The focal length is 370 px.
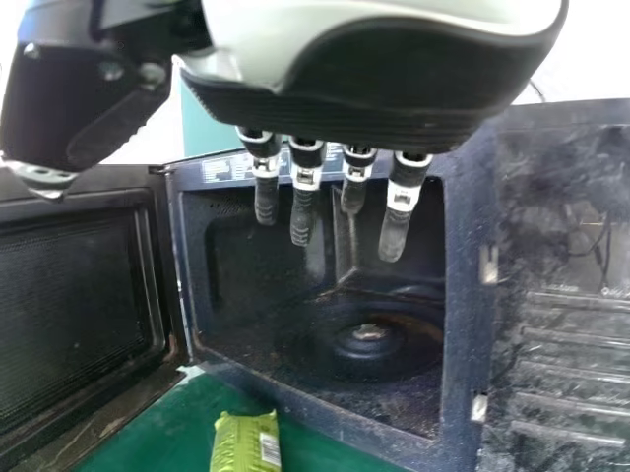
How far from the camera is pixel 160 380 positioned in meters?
0.320

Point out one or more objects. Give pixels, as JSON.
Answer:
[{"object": "biscuit packet", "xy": [244, 443]}]
